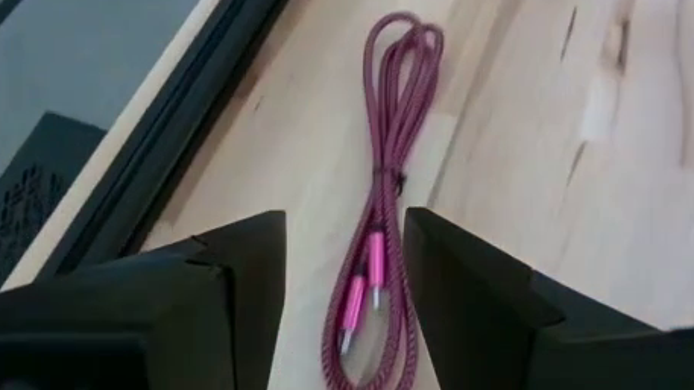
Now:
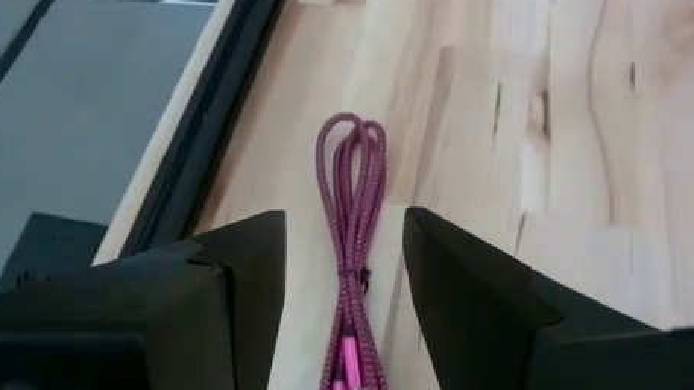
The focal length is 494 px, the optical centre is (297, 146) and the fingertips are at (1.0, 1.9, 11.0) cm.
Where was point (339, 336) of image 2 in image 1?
[365, 233]
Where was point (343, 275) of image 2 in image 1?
[379, 173]
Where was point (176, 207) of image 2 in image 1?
[200, 92]
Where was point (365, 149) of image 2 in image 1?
[418, 55]
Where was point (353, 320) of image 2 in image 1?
[383, 218]
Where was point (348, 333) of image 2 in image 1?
[376, 228]
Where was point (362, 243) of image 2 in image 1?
[401, 149]
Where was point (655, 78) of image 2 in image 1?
out of view
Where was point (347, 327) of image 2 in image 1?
[375, 223]
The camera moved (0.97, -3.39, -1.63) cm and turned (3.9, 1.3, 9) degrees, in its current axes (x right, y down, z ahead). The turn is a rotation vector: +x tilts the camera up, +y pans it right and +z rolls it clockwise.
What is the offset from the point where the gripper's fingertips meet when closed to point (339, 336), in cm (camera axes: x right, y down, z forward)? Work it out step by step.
Same point in image 1: (365, 233)
Lens distortion: small
Corrected for the turn = (365, 233) rotated by (-3.9, -1.3, -9) degrees = (370, 257)
Parallax in y = 257 - 336 = -79 px
Pixels from centre = 257 - 146 = 111 px
Depth = (focal length * move down - pixels from centre * move ahead) / parallax = (494 * (-3.39) - 111 * (-1.63)) / (-79) = (-1674.66 - (-180.93)) / (-79) = -1493.73 / (-79) = 18.9 cm
Right of the camera = (x - centre x) * depth / focal length = (339 - 297) * 18.9 / 494 = 1.6 cm
Down from the camera = (y - centre y) * depth / focal length = (336 - 146) * 18.9 / 494 = 7.3 cm
From the fingertips = (right, down, depth) - fingertips = (1.6, 7.3, 18.9) - (1.0, 1.9, 11.0) = (0.6, 5.4, 7.9) cm
Is that point where the fingertips would close? no
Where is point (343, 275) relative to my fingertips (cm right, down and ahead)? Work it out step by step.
Same point in image 1: (379, 173)
Lens distortion: small
Corrected for the turn = (379, 173) rotated by (-3.9, -1.3, -9) degrees = (374, 194)
Parallax in y = 194 - 275 = -81 px
Pixels from centre = 194 - 146 = 48 px
Depth = (focal length * move down - pixels from centre * move ahead) / parallax = (494 * (-3.39) - 48 * (-1.63)) / (-81) = (-1674.66 - (-78.24)) / (-81) = -1596.42 / (-81) = 19.7 cm
Right of the camera = (x - centre x) * depth / focal length = (343 - 297) * 19.7 / 494 = 1.8 cm
Down from the camera = (y - centre y) * depth / focal length = (275 - 146) * 19.7 / 494 = 5.1 cm
From the fingertips = (right, down, depth) - fingertips = (1.8, 5.1, 19.7) - (1.0, 1.9, 11.0) = (0.8, 3.2, 8.7) cm
Is that point where the fingertips would close? no
